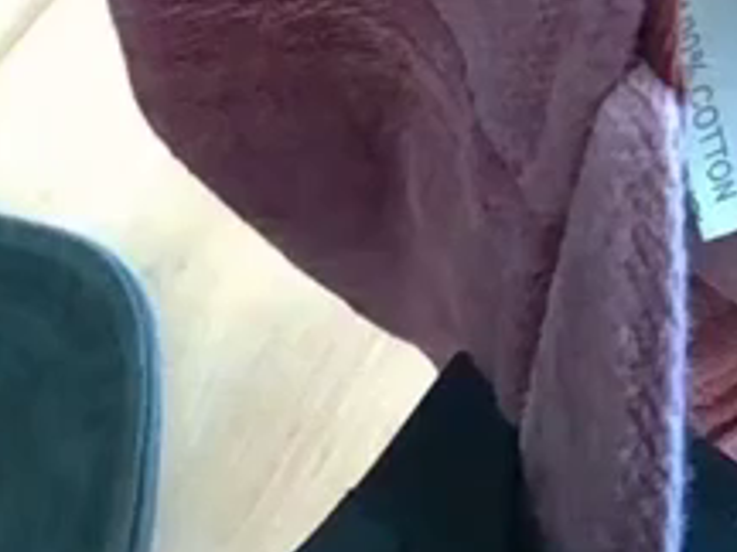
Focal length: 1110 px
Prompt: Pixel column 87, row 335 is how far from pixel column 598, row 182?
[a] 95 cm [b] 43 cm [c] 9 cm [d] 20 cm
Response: d

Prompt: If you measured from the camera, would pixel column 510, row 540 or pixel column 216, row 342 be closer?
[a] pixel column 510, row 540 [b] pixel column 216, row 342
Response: a

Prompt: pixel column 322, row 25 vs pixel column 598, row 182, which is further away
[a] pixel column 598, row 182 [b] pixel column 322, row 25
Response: b

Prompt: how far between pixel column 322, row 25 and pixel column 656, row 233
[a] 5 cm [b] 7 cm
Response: a

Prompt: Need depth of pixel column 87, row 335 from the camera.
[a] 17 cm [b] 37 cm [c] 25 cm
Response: c

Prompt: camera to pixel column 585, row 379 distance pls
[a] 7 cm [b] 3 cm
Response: a

